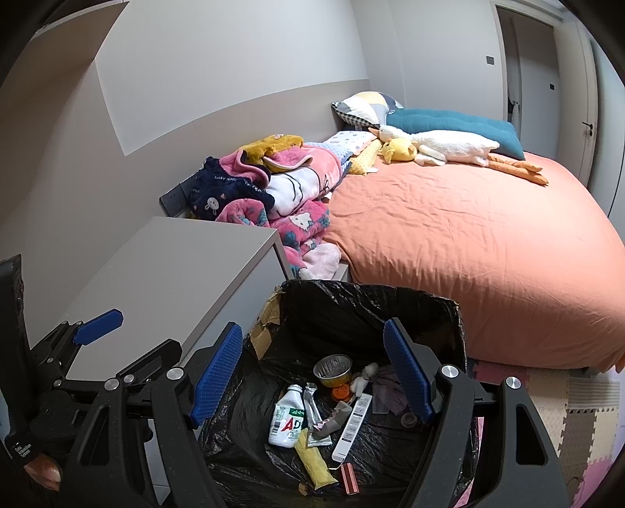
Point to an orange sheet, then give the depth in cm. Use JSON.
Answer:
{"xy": [468, 234], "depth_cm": 70.2}

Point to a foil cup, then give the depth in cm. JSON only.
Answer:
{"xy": [332, 367], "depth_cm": 46.1}

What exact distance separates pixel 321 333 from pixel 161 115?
2.559 feet

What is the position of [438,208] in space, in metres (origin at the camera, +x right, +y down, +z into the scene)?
(0.487, -0.211, 0.828)

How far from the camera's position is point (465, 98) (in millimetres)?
1681

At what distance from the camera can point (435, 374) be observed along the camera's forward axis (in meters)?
0.072

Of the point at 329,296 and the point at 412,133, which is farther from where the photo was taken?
the point at 412,133

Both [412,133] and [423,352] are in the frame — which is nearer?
[423,352]

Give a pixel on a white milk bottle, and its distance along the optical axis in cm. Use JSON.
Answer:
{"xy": [287, 418], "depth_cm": 40.2}

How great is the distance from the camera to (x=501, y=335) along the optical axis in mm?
600

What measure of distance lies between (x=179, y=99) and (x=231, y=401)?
2.792ft

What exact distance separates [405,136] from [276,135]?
2.652 feet

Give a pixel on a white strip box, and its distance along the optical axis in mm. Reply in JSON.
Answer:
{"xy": [351, 426], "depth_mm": 367}

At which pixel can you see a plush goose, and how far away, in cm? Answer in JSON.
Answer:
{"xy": [437, 144], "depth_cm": 111.8}

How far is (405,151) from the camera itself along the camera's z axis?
3.771 feet

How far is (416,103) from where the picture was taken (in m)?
1.993

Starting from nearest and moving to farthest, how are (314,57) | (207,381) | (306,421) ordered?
(207,381) → (306,421) → (314,57)

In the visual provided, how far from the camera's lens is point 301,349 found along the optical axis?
0.481 meters

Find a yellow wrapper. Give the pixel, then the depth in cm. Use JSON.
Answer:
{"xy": [314, 460], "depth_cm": 33.3}

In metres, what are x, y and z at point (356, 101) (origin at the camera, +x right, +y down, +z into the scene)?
(0.321, -1.198, 1.472)

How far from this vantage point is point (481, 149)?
99.3 cm

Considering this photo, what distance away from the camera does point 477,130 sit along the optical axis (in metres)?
1.099

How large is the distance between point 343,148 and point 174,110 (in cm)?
89.2
